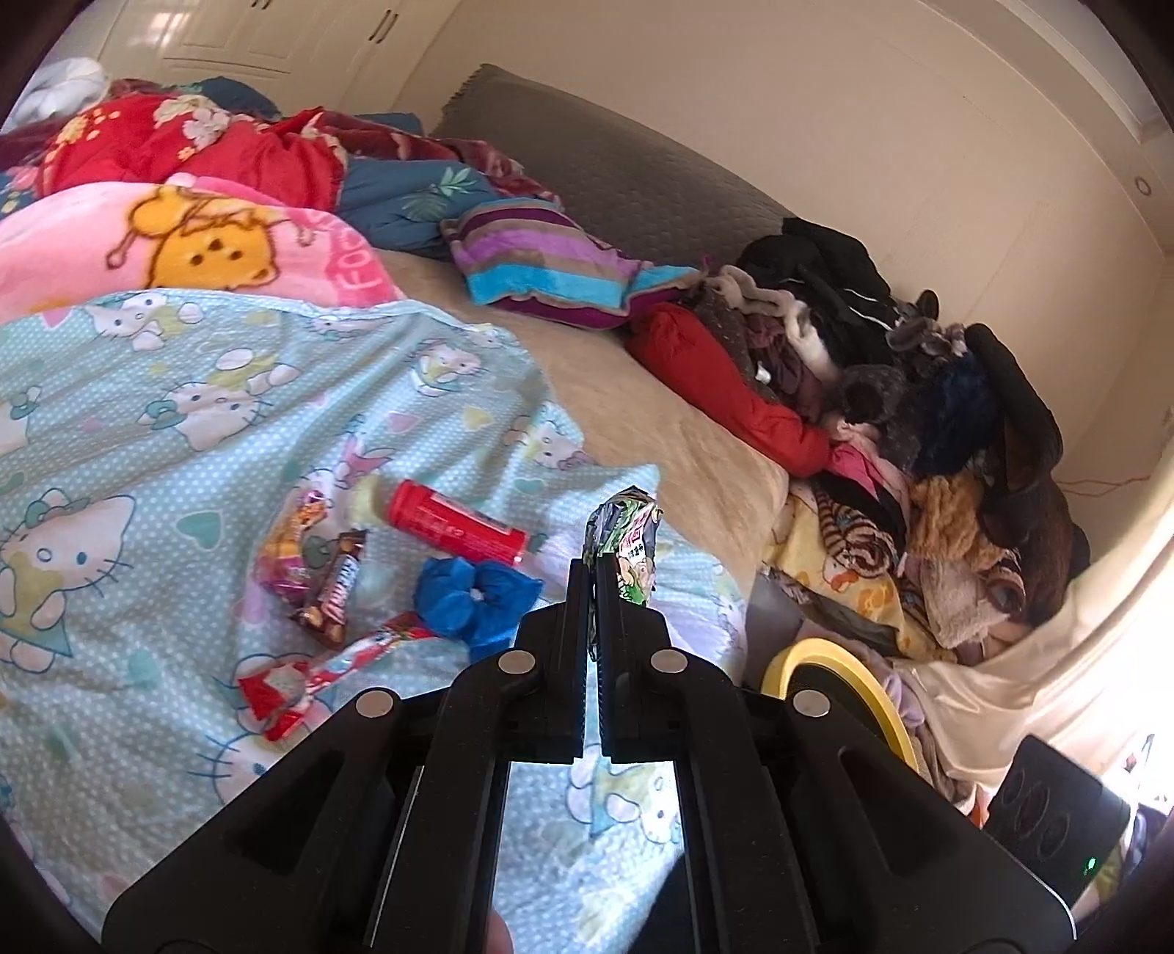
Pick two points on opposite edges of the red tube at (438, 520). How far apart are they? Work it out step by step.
Actual size ~ 9.4 cm
Edge pixels: (389, 498), (521, 559)
Apparent size = sqrt((521 - 389)**2 + (559 - 498)**2) = 145 px
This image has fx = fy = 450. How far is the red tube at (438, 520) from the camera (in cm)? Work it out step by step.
Depth = focal length * actual size / apparent size = 450 * 9.4 / 145 = 29.2 cm
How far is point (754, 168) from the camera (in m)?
1.383
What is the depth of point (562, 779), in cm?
19.9
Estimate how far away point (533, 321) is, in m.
0.746
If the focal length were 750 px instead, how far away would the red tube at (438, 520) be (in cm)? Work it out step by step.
Depth = focal length * actual size / apparent size = 750 * 9.4 / 145 = 48.6 cm
